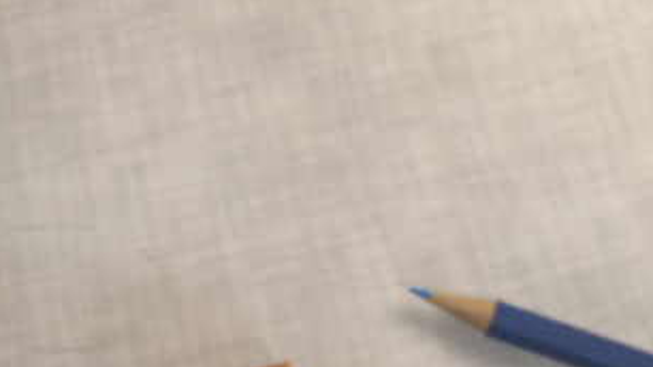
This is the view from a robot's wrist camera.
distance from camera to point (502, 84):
246 mm
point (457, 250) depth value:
232 mm
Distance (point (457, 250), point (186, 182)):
67 mm
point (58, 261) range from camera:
232 mm
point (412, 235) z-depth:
233 mm
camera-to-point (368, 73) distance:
247 mm
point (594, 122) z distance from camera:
242 mm
